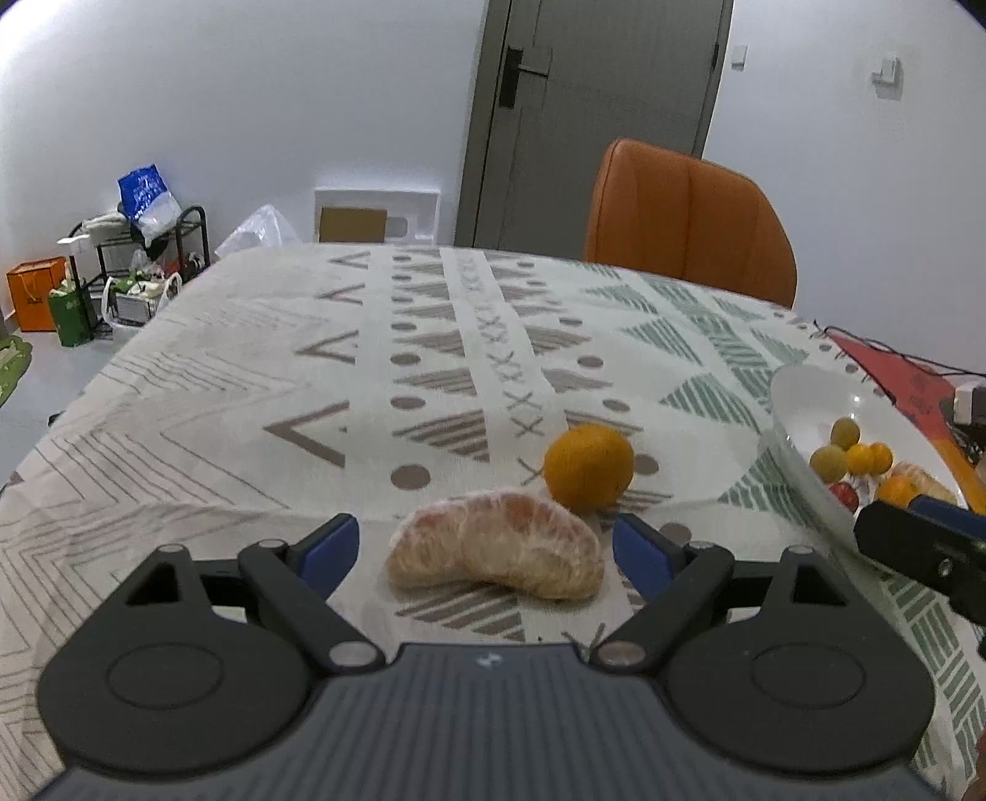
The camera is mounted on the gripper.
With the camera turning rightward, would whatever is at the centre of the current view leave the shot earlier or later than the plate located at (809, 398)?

earlier

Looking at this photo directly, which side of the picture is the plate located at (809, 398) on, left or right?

right

